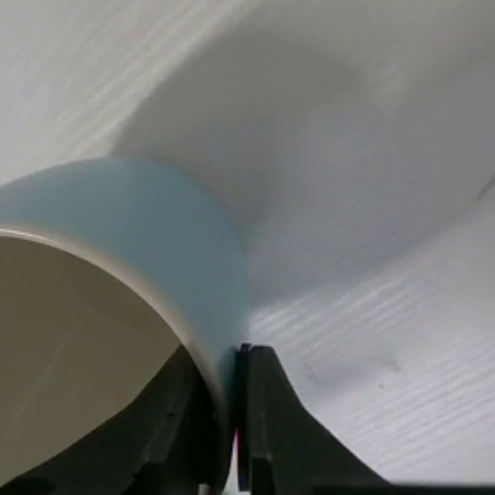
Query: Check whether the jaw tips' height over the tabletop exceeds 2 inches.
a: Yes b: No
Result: a: Yes
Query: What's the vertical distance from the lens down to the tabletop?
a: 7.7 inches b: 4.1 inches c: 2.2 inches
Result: a: 7.7 inches
